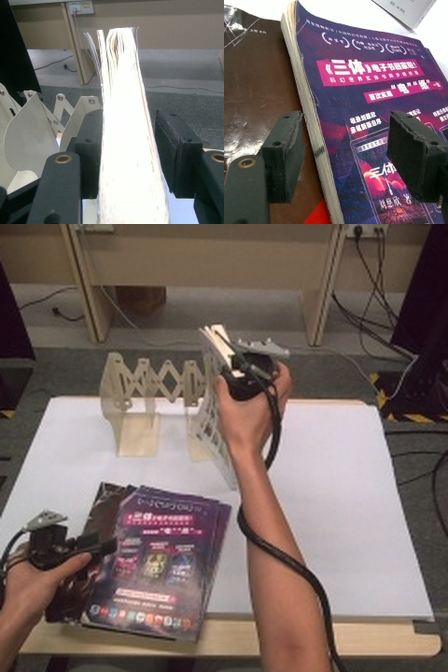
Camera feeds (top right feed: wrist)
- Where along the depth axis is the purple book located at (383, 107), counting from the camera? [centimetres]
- 16.8 centimetres
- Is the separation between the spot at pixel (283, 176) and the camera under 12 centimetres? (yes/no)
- yes
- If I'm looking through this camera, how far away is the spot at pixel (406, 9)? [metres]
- 0.297 metres
